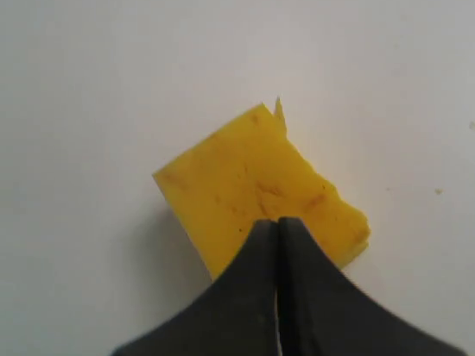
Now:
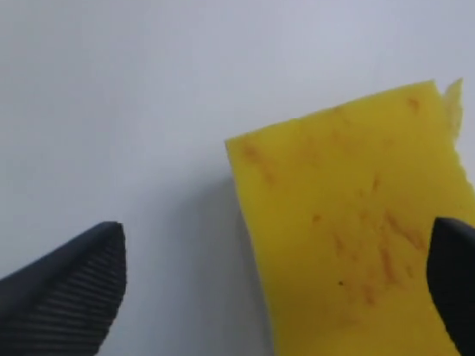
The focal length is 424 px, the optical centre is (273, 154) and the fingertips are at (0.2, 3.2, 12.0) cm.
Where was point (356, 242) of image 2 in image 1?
[243, 205]
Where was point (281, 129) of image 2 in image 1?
[183, 157]
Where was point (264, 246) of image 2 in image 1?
[191, 226]
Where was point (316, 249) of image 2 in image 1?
[221, 216]
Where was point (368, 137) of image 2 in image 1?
[234, 145]
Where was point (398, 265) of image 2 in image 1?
[269, 208]
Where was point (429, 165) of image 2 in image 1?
[272, 149]
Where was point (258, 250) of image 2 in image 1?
[188, 229]
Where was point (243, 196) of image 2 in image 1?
[171, 202]
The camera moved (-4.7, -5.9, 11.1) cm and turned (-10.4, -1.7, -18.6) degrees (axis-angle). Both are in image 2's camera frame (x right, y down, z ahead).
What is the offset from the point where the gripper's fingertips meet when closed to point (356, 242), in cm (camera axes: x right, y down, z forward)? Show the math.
In image 1: (243, 205)
Lens distortion: small
Without the rotation = (243, 205) rotated by (10.4, 1.7, 18.6) degrees = (253, 119)
Shift in y = 119 − 242 = -123 px
Pixels from centre = 119 − 154 = -35 px
Depth = (focal length × move down − pixels from centre × move ahead) ÷ shift = (424 × (-5.9) − (-35) × 11.1) ÷ (-123) = (-2501.6 − (-388.5)) ÷ (-123) = -2113.1 ÷ (-123) = 17.2 cm
Right of the camera = (x − centre x) × depth ÷ focal length = (356 − 273) × 17.2 ÷ 424 = 3.4 cm
Down from the camera = (y − centre y) × depth ÷ focal length = (242 − 154) × 17.2 ÷ 424 = 3.6 cm
From the fingertips = (right, down, depth) − fingertips = (3.4, 3.6, 17.2) − (0.2, 3.2, 12.0) = (3.2, 0.4, 5.2) cm
Would the fingertips close on that exact spot? no
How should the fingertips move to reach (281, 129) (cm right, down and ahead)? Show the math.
In image 1: (183, 157)
Lens distortion: small
Without the rotation = (183, 157) rotated by (10.4, 1.7, 18.6) degrees = (210, 53)
Shift in y = 53 − 129 = -76 px
Pixels from centre = 53 − 154 = -101 px
Depth = (focal length × move down − pixels from centre × move ahead) ÷ shift = (424 × (-5.9) − (-101) × 11.1) ÷ (-76) = (-2501.6 − (-1121.1)) ÷ (-76) = -1380.5 ÷ (-76) = 18.2 cm
Right of the camera = (x − centre x) × depth ÷ focal length = (281 − 273) × 18.2 ÷ 424 = 0.3 cm
Down from the camera = (y − centre y) × depth ÷ focal length = (129 − 154) × 18.2 ÷ 424 = -1.1 cm
From the fingertips = (right, down, depth) − fingertips = (0.3, -1.1, 18.2) − (0.2, 3.2, 12.0) = (0.1, -4.3, 6.2) cm
Would the fingertips close on that exact spot? no
